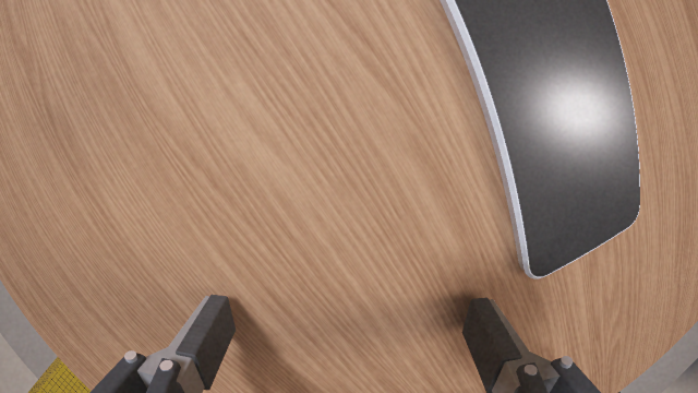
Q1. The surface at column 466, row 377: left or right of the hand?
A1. right

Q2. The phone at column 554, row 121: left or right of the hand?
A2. right

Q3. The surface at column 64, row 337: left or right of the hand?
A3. left

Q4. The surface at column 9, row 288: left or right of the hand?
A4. left

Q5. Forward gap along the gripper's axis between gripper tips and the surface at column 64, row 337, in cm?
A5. 0.5

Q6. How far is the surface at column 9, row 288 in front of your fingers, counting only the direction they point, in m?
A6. 0.005

